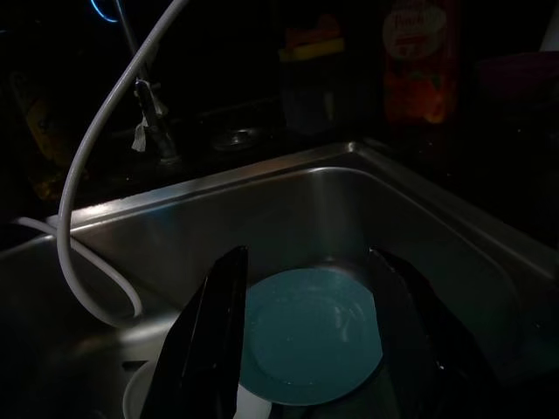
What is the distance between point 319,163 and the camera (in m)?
0.495

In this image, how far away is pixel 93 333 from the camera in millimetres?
489

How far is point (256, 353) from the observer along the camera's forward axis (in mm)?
446

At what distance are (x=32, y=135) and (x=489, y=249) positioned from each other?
1.635ft

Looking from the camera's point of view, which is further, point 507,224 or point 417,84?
point 417,84

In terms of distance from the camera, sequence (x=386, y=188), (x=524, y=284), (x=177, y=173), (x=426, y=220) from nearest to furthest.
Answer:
(x=524, y=284) → (x=426, y=220) → (x=386, y=188) → (x=177, y=173)

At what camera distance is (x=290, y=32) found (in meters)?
0.483

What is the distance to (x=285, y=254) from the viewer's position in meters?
0.529

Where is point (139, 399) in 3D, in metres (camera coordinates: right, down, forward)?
(-0.144, 0.203, 0.363)

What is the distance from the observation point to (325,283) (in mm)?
515

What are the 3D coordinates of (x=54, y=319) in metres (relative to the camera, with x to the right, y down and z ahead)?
(-0.295, 0.153, 0.464)

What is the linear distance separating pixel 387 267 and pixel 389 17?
0.422 meters

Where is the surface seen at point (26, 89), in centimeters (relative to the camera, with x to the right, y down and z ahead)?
(-29.9, -13.4, 42.0)

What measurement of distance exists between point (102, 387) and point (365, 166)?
1.433 ft

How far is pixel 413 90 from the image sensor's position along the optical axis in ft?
1.451

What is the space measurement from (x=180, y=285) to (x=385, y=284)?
45.2 cm

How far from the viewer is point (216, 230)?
19.26 inches

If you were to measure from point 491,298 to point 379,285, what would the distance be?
21.1cm

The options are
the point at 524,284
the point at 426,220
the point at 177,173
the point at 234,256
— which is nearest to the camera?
the point at 234,256

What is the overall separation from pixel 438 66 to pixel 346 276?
300 millimetres

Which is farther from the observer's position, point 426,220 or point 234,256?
point 426,220

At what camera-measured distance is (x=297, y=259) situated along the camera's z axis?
538 millimetres

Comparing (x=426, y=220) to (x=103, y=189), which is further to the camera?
(x=103, y=189)
